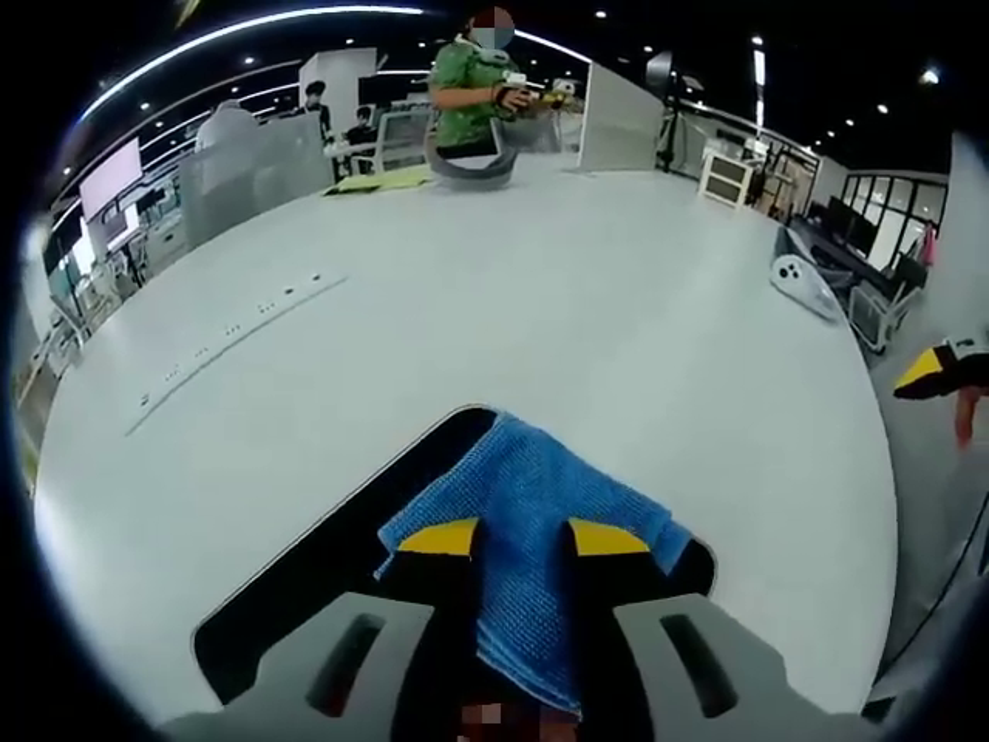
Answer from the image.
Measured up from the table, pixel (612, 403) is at 0.000 meters.
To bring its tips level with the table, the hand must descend 0.023 meters.
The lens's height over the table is 0.147 meters.
